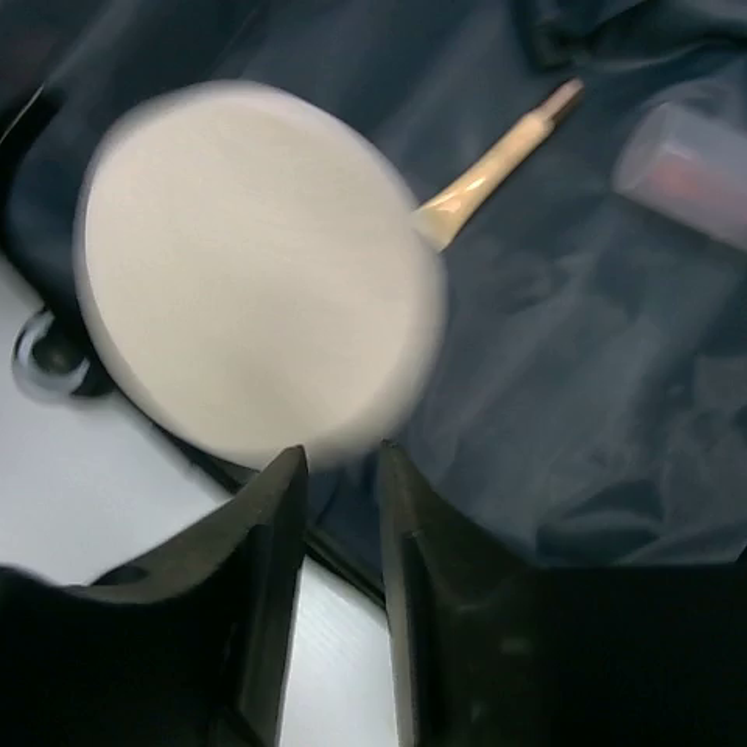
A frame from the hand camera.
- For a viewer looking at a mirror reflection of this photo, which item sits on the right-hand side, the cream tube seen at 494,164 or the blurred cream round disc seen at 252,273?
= the blurred cream round disc
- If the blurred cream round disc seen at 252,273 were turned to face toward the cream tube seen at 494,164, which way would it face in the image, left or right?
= right
